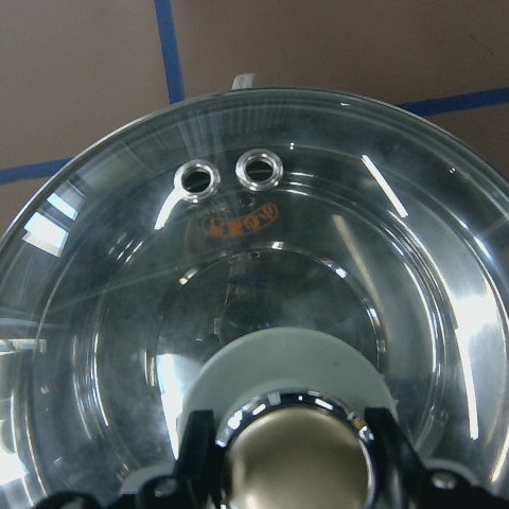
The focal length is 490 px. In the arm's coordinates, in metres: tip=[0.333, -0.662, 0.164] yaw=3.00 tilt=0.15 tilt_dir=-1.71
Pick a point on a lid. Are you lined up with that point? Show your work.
Lid: at (233, 214)
Spot straight below the gripper: (288, 435)
Error right in the picture: about -0.020 m
Error up in the picture: about 0.083 m
Picture right, in the arm's axes = (cos(yaw), sin(yaw)) = (cos(3.00), sin(3.00)) = (-0.990, 0.141)
Picture up, in the arm's axes = (-sin(yaw), cos(yaw)) = (-0.141, -0.990)
Move = error right * picture right + error up * picture up = -0.020 * (-0.990, 0.141) + 0.083 * (-0.141, -0.990) = (0.008, -0.085) m
New position = tip + move = (0.333, -0.662) + (0.008, -0.085) = (0.341, -0.747) m
Length of the move = sqrt(0.008^2 + (-0.085)^2) = 0.085 m
Lined up (within 0.02 m)? 0.085 >= 0.02, so no
